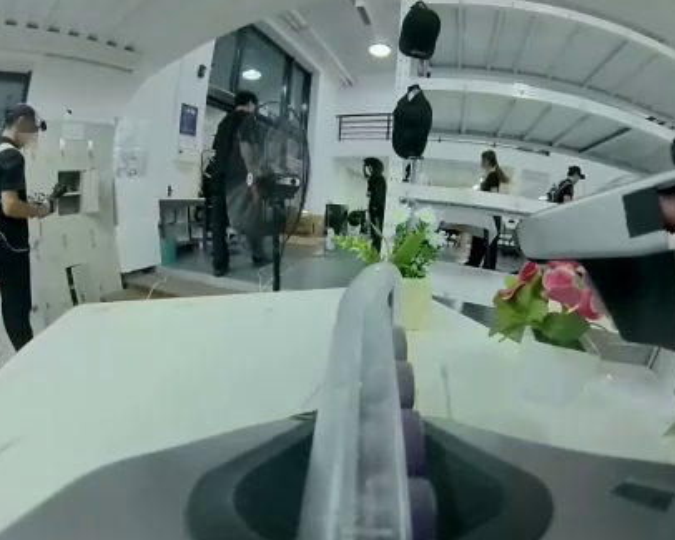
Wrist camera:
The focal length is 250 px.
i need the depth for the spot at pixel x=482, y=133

118.1 centimetres

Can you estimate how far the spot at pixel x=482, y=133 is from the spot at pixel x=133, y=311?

163.5 centimetres

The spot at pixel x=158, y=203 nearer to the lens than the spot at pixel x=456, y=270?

No

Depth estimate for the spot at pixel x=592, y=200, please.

8.4 centimetres

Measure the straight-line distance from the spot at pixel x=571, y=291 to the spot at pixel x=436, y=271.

112.5 centimetres

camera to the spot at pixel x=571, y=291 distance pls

15.1 centimetres

